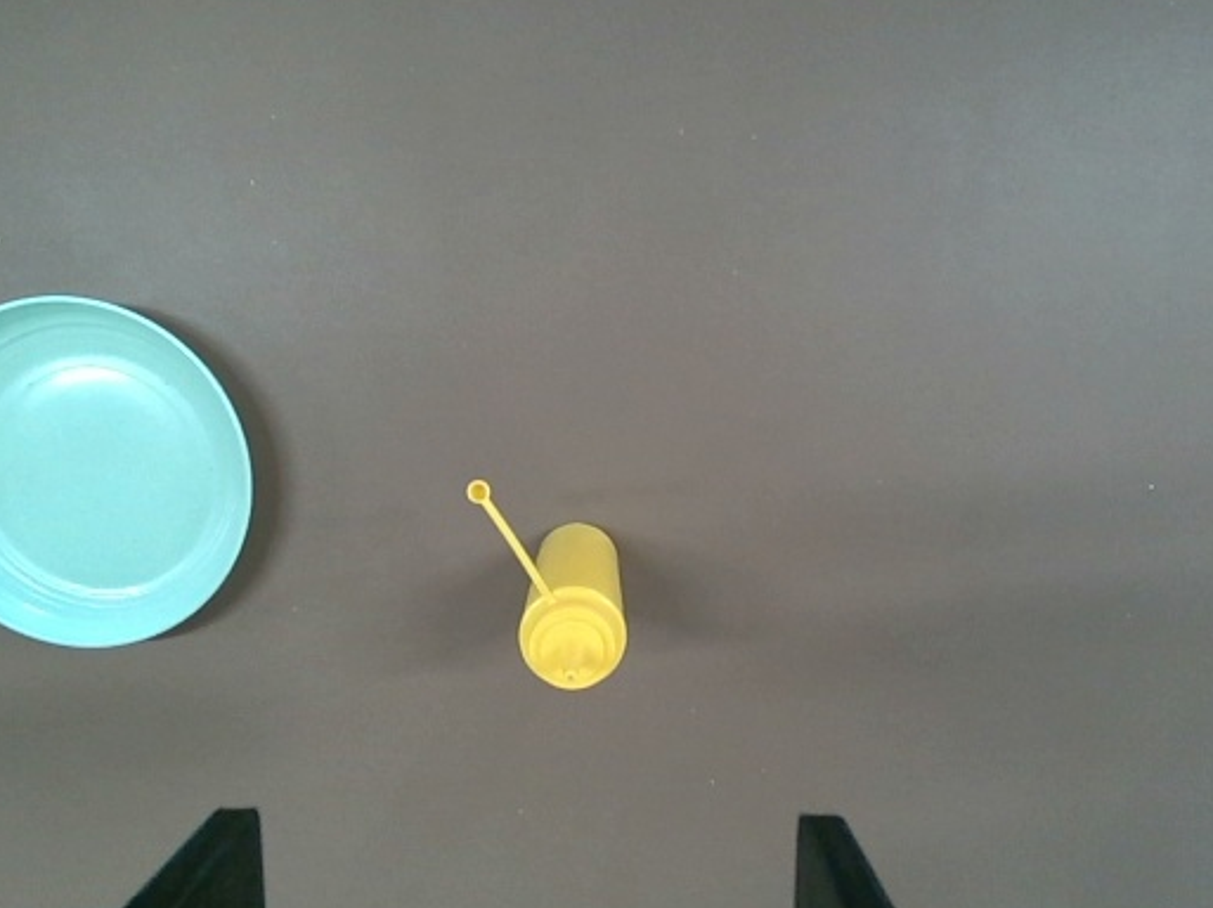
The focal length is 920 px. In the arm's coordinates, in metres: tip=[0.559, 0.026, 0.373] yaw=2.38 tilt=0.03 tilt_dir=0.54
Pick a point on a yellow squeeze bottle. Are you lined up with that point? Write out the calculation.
Yellow squeeze bottle: at (573, 634)
Where the gripper would land: (577, 510)
Gap right in the image ≈ 0.000 m
Gap up in the image ≈ -0.032 m
Image right, in the arm's axes = (cos(yaw), sin(yaw)) = (cos(2.38), sin(2.38)) = (-0.724, 0.690)
Image up, in the arm's axes = (-sin(yaw), cos(yaw)) = (-0.690, -0.724)
Move = gap right × image right + gap up × image up = 0.000 × (-0.724, 0.690) + (-0.032) × (-0.690, -0.724) = (0.022, 0.023) m
Target = tip + move = (0.559, 0.026) + (0.022, 0.023) = (0.581, 0.049) m
Length of the move = √(0.022² + 0.023²) = 0.032 m
Lined up (within 0.02 m)? 0.032 ≥ 0.02, so no
